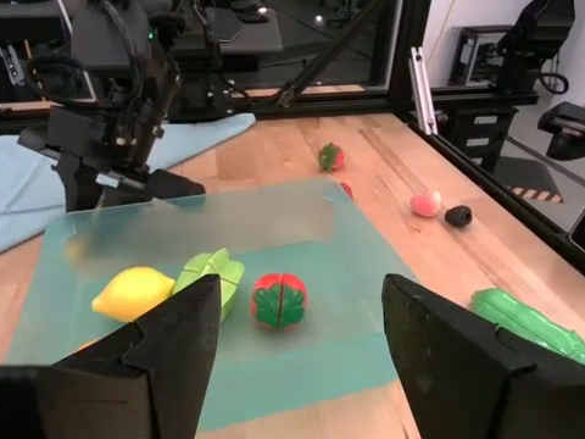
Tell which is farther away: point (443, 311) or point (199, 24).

point (199, 24)

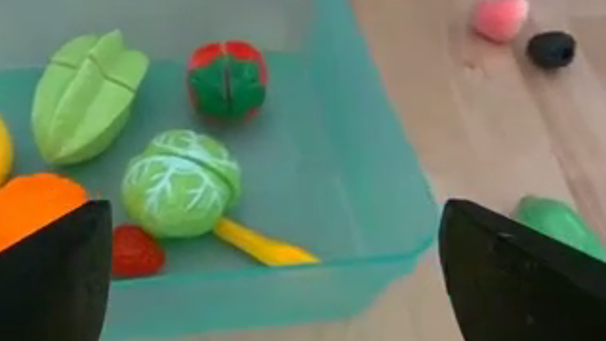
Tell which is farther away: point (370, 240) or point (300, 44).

point (300, 44)

